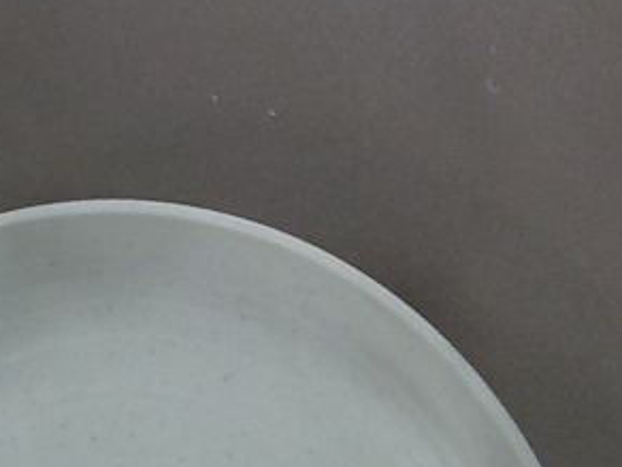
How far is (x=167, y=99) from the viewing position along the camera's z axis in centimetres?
24.3

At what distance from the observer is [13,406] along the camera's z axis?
22.7 cm

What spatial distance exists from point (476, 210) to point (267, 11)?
0.233ft

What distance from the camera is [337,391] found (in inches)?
8.79

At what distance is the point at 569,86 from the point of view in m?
0.239

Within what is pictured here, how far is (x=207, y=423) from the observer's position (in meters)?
0.225

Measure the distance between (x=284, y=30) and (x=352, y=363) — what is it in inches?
3.31

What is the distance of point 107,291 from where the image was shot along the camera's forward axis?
0.737 ft

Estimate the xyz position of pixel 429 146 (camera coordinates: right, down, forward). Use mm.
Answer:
(28, -21, 238)

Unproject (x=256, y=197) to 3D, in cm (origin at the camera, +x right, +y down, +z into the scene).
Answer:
(-1.3, -0.9, 23.8)

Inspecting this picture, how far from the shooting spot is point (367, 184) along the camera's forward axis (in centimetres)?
23.7

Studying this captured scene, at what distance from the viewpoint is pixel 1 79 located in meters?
0.246

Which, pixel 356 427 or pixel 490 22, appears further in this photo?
pixel 490 22

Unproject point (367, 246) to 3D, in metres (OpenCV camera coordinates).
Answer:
(0.013, 0.003, 0.234)

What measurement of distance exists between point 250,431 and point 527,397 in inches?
2.50

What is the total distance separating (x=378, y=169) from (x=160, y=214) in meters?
0.056

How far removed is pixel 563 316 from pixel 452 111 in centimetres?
5.5

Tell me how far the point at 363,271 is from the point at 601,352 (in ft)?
0.187

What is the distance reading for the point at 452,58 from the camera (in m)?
0.241
